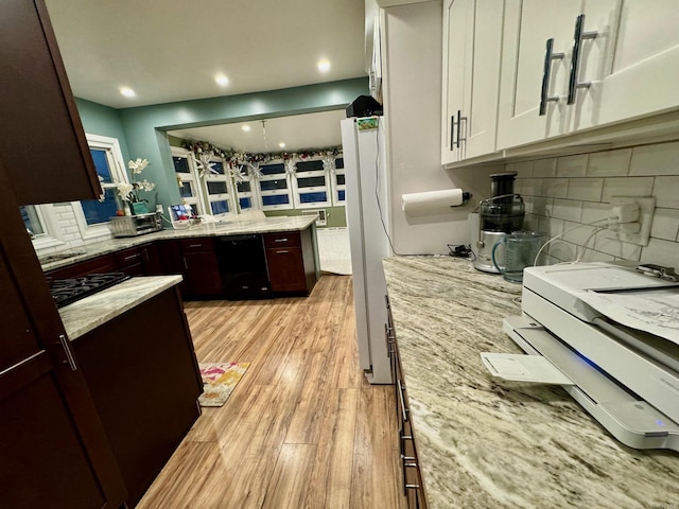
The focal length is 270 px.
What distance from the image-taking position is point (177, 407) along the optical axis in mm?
1546

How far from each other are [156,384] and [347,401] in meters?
1.10

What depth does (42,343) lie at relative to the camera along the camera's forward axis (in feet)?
2.82

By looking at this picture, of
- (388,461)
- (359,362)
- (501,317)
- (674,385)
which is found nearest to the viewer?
(674,385)

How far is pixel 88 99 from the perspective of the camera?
3.30 meters

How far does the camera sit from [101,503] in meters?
1.03

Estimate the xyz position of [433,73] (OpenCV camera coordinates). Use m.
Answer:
(0.49, -0.94, 1.41)

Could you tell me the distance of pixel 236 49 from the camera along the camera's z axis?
98.3 inches

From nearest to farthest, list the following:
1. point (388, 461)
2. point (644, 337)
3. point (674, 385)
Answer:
1. point (674, 385)
2. point (644, 337)
3. point (388, 461)

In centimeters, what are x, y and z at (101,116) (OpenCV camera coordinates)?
(-309, -179, 351)

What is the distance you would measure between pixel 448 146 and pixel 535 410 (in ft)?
3.91

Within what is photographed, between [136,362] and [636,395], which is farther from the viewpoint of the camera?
[136,362]

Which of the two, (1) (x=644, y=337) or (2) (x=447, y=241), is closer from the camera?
(1) (x=644, y=337)

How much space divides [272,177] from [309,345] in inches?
260

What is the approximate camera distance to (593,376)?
1.81 ft

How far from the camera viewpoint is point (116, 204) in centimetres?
368

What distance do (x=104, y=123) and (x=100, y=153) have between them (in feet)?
1.30

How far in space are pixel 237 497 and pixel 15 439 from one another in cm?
88

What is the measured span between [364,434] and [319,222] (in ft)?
22.2

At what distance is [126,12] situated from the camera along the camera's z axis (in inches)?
75.6

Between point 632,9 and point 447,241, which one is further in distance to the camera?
point 447,241

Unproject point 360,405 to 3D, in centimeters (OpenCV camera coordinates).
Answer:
(13, 96, 172)

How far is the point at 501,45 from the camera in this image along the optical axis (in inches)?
32.3
